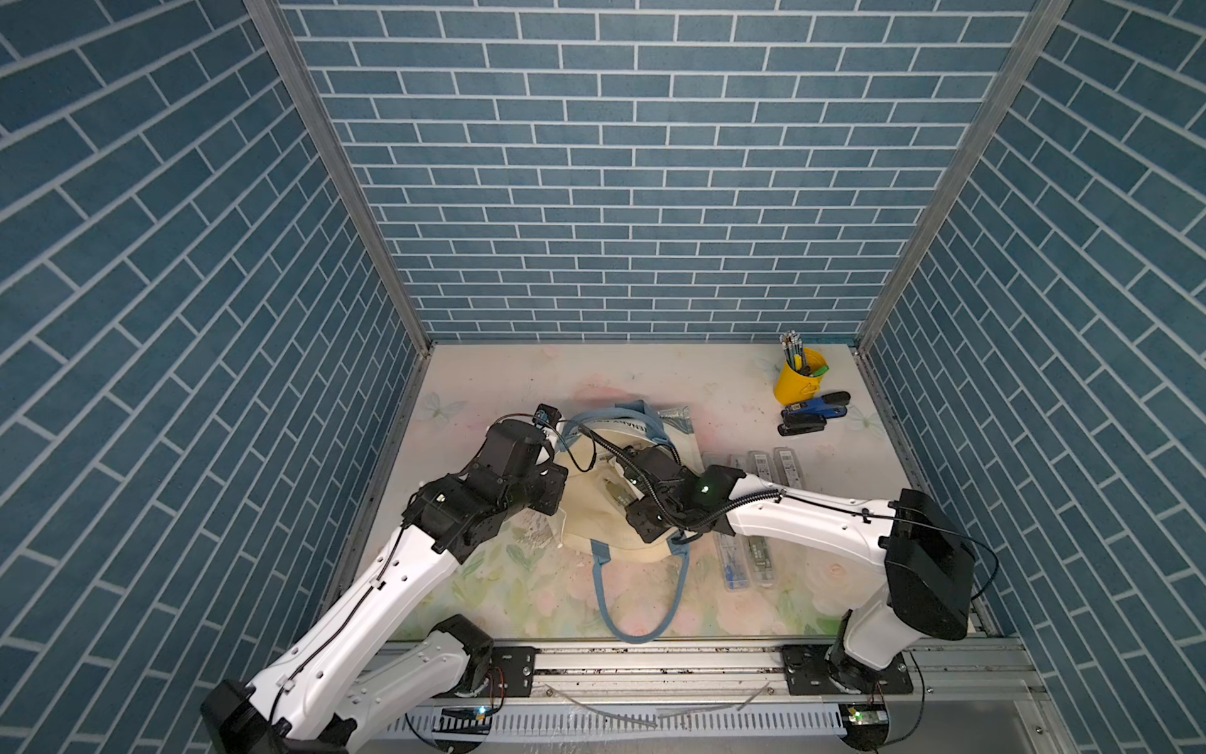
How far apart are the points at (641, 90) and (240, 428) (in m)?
0.84
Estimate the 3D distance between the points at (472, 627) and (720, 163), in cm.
92.7
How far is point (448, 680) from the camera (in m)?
0.62
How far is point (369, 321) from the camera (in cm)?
104.6
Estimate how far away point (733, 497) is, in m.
0.57
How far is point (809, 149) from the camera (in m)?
0.90
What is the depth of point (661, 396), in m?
1.13
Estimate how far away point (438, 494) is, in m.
0.50
